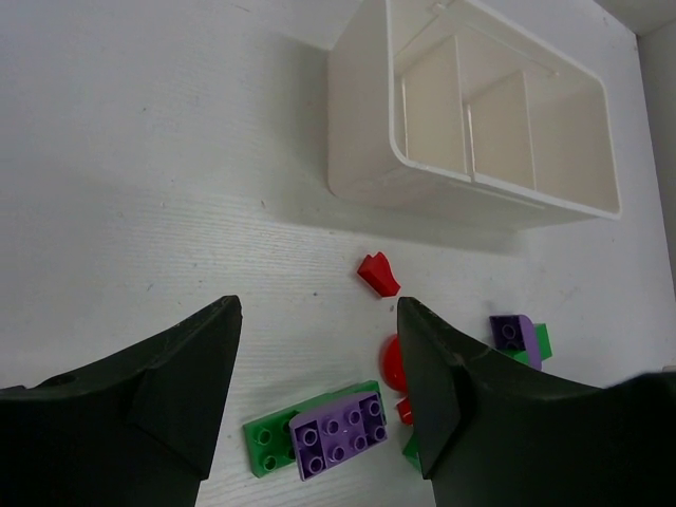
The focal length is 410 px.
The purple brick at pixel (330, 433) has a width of 3.4 cm.
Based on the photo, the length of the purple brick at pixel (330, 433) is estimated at 6.1 cm.
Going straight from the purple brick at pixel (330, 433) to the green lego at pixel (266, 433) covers 4.1 cm.
